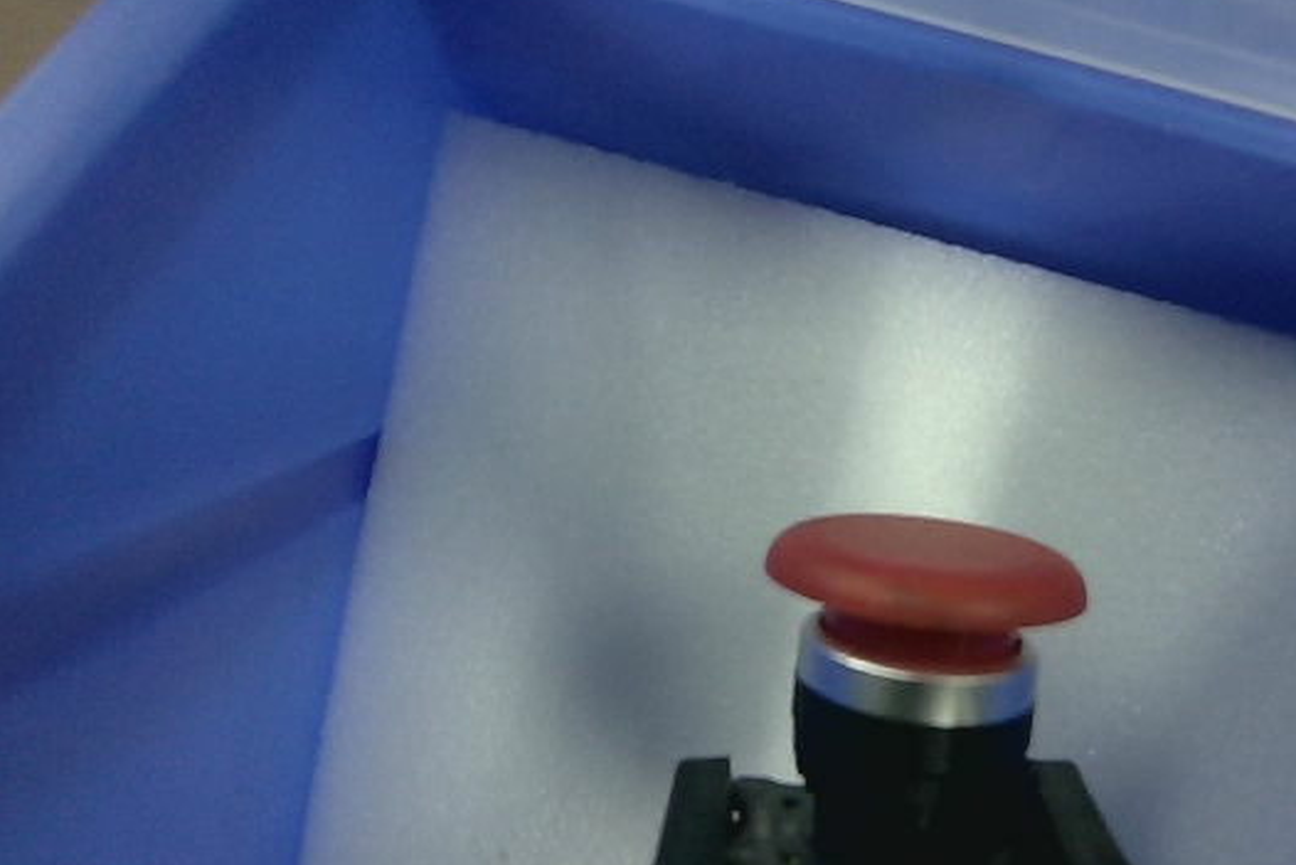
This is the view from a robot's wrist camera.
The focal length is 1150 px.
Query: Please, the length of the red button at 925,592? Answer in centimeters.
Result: 4.1 centimeters.
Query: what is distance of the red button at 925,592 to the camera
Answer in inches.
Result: 5.7 inches.
